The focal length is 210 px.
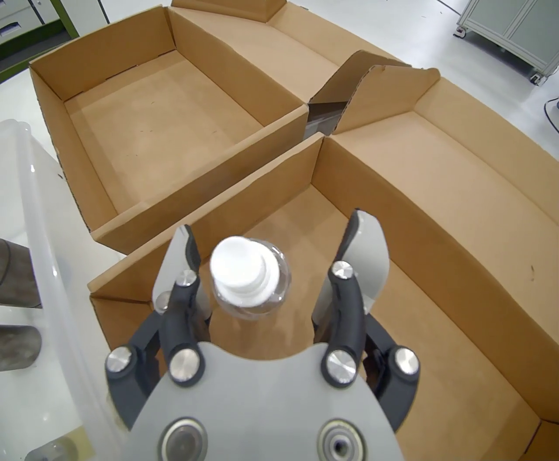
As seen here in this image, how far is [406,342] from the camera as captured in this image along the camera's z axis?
17.0cm

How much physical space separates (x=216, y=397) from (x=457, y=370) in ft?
0.72

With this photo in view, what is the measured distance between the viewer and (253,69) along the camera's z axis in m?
0.22

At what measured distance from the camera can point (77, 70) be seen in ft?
0.92

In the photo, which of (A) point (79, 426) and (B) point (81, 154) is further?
(B) point (81, 154)

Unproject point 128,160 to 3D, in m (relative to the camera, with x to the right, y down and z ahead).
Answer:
(-0.174, -0.075, 0.248)

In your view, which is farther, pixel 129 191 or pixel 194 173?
pixel 129 191

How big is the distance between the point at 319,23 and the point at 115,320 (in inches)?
20.37

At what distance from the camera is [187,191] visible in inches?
6.60

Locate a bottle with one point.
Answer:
(248, 280)

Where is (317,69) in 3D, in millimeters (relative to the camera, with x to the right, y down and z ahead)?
(65, -221, 291)

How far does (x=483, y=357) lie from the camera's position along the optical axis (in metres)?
0.16

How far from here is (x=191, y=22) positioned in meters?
0.26

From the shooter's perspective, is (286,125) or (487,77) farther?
(487,77)

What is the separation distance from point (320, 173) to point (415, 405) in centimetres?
21.5

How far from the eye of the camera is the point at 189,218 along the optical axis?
5.83 inches

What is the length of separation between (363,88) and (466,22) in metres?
2.59

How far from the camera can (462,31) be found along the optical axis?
159.5 centimetres
